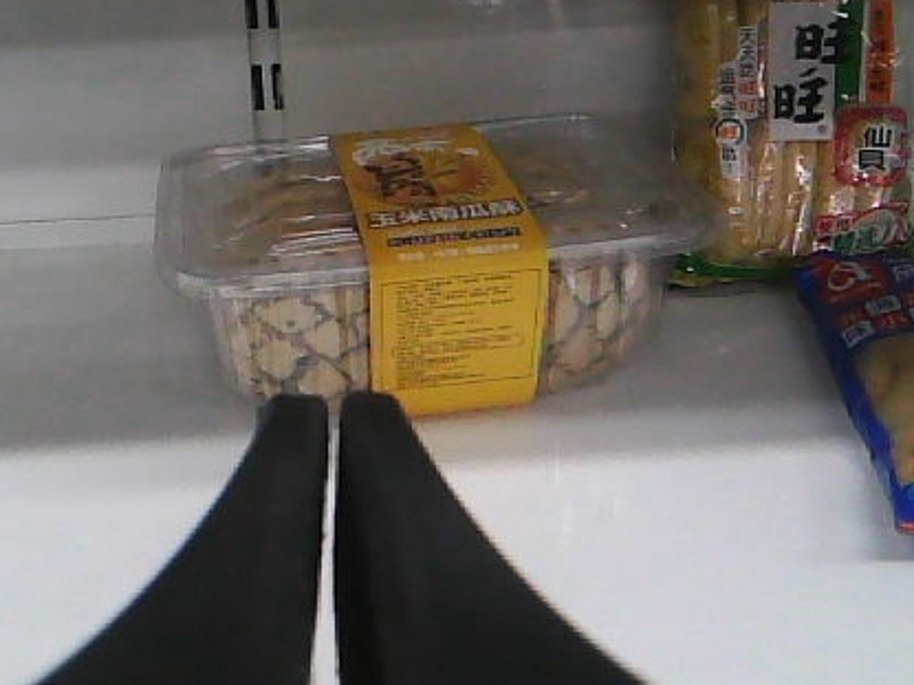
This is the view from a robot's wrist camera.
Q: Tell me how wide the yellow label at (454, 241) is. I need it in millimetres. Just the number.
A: 76
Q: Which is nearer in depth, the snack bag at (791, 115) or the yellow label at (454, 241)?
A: yellow label
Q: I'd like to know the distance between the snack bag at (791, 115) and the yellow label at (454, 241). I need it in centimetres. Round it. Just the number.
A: 25
